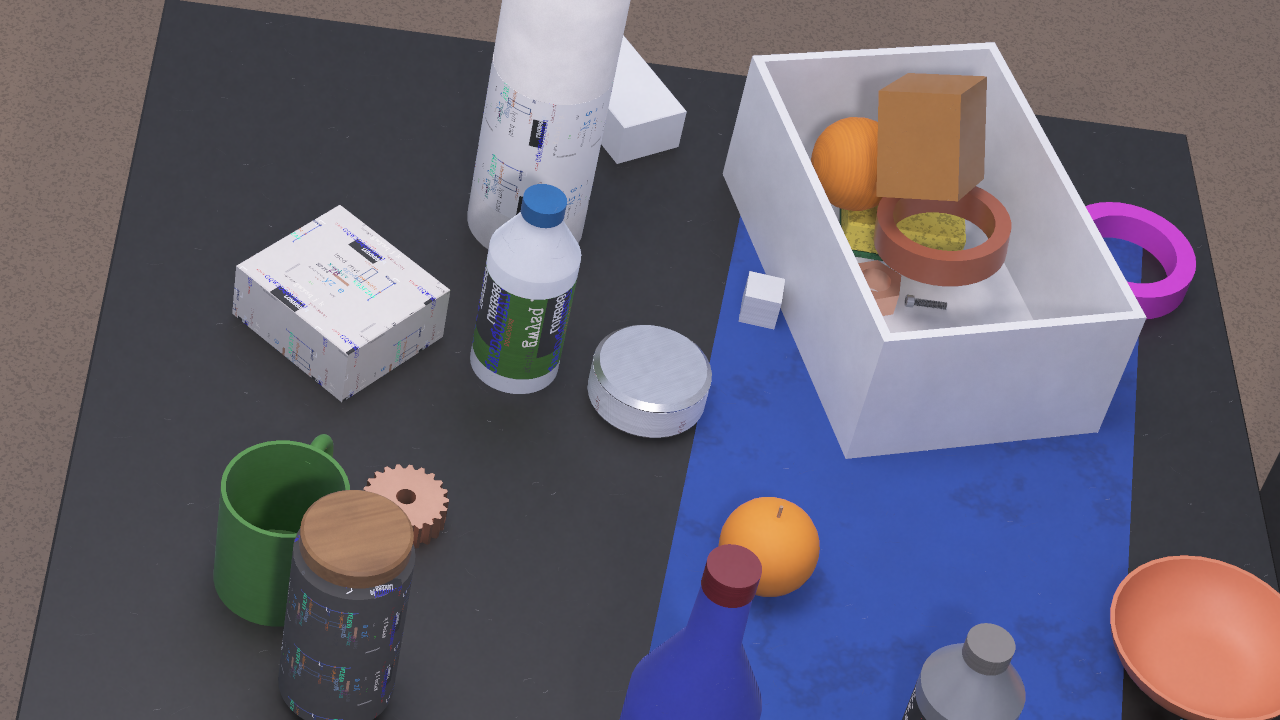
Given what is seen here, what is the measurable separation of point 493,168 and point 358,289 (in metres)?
0.146

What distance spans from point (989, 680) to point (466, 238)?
0.582 meters

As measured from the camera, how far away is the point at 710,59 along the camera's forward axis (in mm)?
3249

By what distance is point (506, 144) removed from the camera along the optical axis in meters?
1.936

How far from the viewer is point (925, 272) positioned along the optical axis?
77.64 inches

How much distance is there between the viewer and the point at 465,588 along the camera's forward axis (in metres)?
1.782

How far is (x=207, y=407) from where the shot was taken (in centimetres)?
185.5

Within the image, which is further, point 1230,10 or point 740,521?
point 1230,10

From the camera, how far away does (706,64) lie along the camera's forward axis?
3.241 m

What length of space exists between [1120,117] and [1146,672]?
1583 millimetres

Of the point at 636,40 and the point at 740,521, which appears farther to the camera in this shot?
the point at 636,40

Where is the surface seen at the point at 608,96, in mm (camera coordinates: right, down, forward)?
(-22, -188, 1927)

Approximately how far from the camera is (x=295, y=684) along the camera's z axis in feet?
5.461

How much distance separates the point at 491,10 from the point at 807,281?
1.367 meters

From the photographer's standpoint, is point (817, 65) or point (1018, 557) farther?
point (817, 65)

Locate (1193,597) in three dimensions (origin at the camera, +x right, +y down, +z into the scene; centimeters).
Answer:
(38.1, 16.4, 186.3)

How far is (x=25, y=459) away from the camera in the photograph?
2.642 meters
